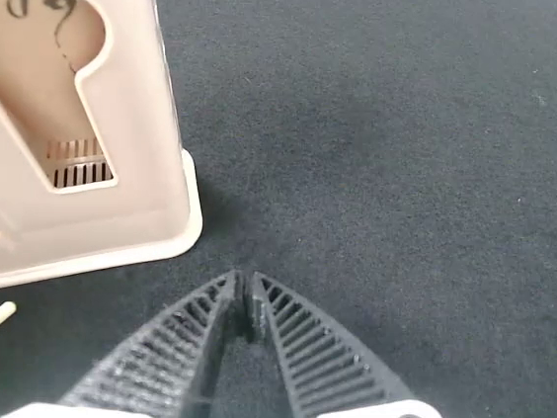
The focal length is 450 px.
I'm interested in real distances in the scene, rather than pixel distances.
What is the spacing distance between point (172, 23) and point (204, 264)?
19.0 centimetres

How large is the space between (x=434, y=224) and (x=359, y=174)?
4.5 centimetres

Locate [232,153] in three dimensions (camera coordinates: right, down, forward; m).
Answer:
(-0.025, -0.030, 0.245)

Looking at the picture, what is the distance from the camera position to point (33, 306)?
0.190 metres

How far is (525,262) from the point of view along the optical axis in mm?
212

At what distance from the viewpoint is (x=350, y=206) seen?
22.7 cm

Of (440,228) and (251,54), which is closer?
(440,228)

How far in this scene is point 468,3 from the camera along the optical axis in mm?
329

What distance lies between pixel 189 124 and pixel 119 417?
0.199 metres

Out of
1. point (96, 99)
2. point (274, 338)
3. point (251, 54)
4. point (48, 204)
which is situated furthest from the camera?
point (251, 54)

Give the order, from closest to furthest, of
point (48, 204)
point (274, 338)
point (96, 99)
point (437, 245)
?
1. point (274, 338)
2. point (96, 99)
3. point (48, 204)
4. point (437, 245)

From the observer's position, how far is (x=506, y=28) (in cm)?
31.5

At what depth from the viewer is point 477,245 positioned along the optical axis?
216 mm

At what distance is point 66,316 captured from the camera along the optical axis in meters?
0.188

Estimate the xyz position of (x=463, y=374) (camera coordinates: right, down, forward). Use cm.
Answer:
(7.5, 6.7, 18.3)

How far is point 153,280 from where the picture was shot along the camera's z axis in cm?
20.0

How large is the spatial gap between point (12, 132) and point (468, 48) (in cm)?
27.6

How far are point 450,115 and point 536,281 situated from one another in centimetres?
10.7

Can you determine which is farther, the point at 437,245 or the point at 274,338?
the point at 437,245

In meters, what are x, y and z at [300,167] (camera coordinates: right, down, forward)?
(0.012, -0.022, 0.240)

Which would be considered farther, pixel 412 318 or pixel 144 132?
pixel 412 318

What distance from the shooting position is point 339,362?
0.099 metres

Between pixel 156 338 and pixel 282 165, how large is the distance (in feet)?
0.495
